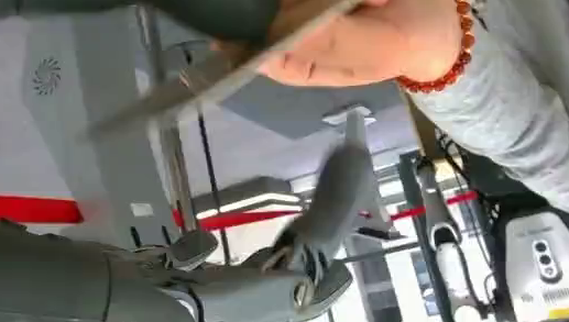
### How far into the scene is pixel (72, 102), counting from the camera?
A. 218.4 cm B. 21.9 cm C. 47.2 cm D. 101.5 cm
D

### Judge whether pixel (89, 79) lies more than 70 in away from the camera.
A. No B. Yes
A

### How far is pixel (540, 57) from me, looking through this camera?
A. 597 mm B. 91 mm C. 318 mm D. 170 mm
A

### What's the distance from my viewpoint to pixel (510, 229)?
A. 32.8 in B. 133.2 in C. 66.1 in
C

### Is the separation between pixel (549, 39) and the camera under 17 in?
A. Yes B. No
B

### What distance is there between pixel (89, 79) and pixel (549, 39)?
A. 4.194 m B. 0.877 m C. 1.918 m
B

